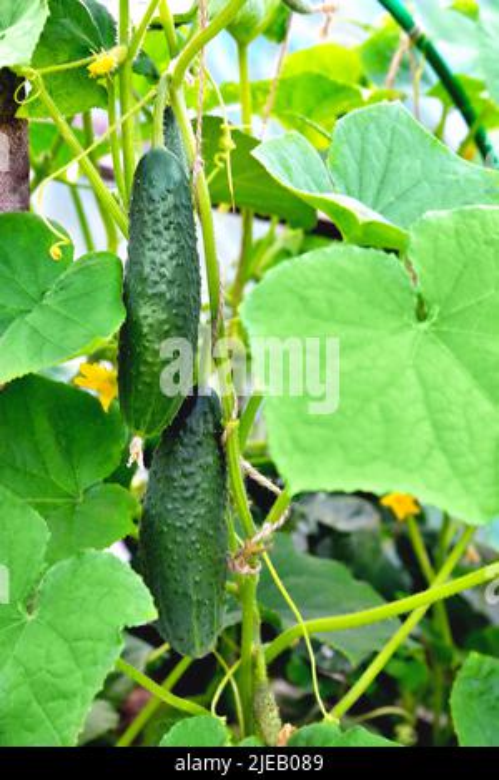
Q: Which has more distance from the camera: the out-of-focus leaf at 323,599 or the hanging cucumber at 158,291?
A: The out-of-focus leaf
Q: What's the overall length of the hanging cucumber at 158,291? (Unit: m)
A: Approximately 0.114 meters
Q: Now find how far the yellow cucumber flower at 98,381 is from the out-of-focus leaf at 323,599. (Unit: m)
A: Approximately 0.196 meters
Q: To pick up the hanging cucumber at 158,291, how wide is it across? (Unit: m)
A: Approximately 0.030 meters
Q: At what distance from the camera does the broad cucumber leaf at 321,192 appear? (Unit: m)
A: Approximately 0.761 meters
